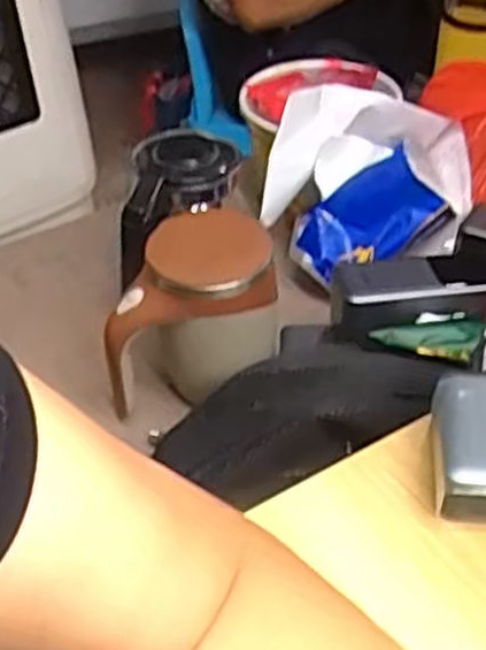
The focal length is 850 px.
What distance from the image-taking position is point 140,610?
0.728 feet

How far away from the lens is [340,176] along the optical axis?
0.766 metres

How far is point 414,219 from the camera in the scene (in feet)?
2.371

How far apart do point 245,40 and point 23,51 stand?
51.5cm

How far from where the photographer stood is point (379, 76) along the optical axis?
85.9cm

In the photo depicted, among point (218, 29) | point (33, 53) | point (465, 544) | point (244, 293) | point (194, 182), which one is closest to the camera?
point (465, 544)

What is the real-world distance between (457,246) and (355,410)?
227 millimetres

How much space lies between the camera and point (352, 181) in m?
0.741

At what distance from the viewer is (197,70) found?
168.9cm

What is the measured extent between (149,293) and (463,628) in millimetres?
345

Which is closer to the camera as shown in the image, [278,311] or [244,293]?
[244,293]

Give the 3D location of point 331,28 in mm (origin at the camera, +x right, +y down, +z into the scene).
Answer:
(141, -458, 1394)

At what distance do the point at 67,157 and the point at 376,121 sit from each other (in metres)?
0.569

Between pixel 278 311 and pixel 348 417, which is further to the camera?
pixel 278 311

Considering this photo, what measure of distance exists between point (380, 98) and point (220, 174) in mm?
156

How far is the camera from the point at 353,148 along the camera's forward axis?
2.500 ft

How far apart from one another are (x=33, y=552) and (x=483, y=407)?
0.247m

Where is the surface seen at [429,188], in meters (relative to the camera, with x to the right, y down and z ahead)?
(0.155, -0.112, 0.716)

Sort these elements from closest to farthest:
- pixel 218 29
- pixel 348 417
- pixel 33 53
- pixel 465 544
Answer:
pixel 465 544 → pixel 348 417 → pixel 33 53 → pixel 218 29

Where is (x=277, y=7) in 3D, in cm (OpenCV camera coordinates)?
(5.8, -49.1, 141.2)

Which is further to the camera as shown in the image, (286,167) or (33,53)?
(33,53)

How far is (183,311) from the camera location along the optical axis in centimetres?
59.8

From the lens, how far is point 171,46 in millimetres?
1835
